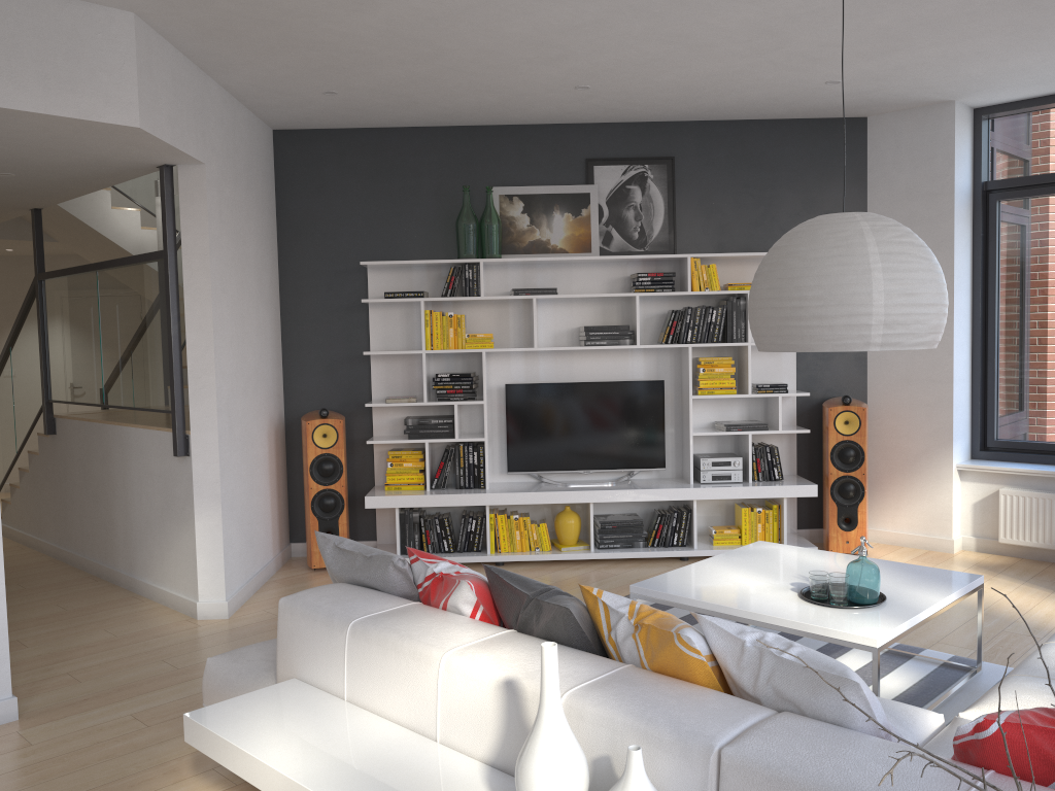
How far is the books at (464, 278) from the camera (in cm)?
623.0
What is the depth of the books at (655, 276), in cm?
626.7
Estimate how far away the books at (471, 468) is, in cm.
632.9
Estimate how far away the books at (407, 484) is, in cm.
633.4
